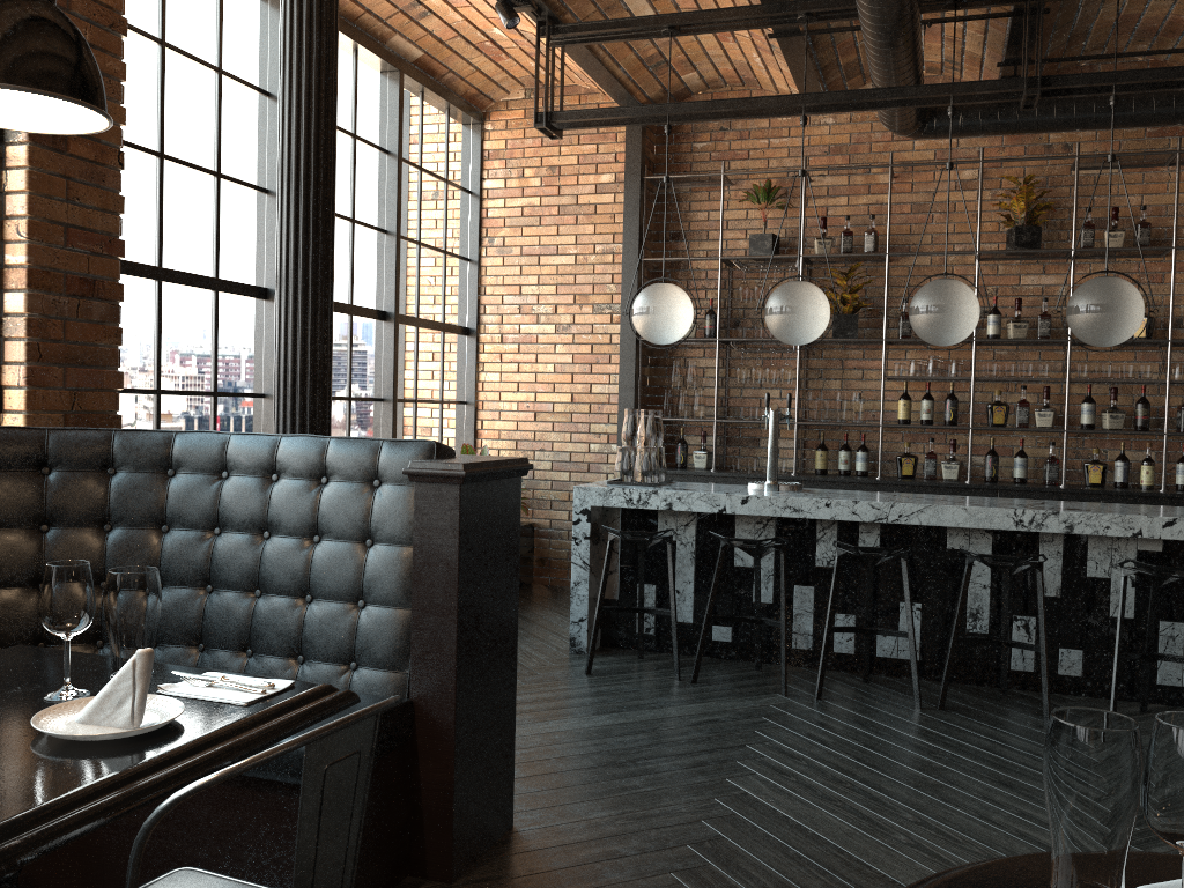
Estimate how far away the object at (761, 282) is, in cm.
716.5
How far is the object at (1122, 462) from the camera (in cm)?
655.7
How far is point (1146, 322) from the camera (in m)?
6.442
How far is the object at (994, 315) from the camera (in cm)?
677.4
